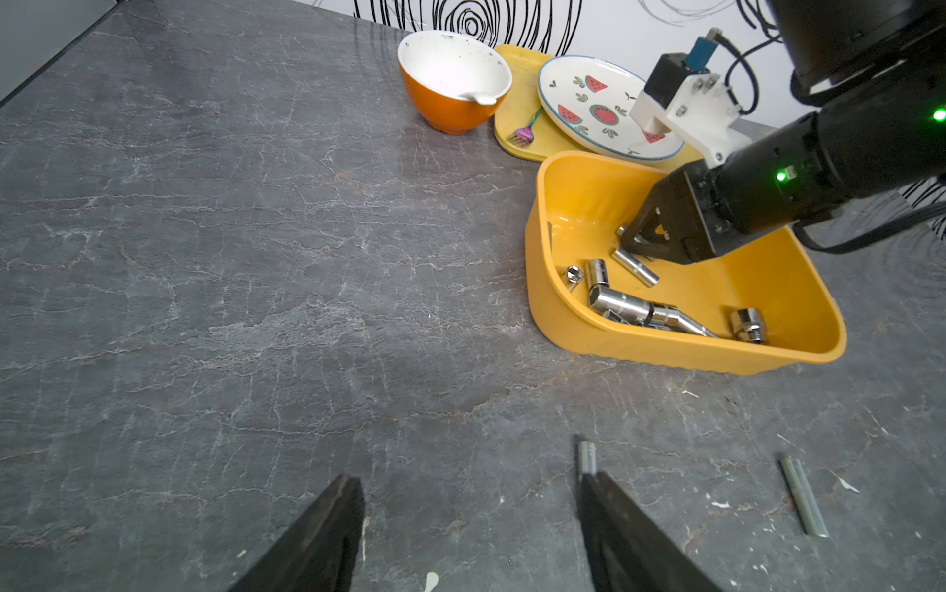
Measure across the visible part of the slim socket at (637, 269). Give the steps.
Real size ≈ 4.9 cm
Edge pixels: (614, 250), (656, 284)
Size in the image = √((656 - 614)² + (284 - 250)²) = 54 px
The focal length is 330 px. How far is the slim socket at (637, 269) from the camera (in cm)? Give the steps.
Depth = focal length × real size / size in the image = 330 × 4.9 / 54 = 29.9 cm
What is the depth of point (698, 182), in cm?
23.3
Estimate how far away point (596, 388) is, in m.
0.255
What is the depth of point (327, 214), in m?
0.282
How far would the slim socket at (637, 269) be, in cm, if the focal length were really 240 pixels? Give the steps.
Depth = focal length × real size / size in the image = 240 × 4.9 / 54 = 21.8 cm
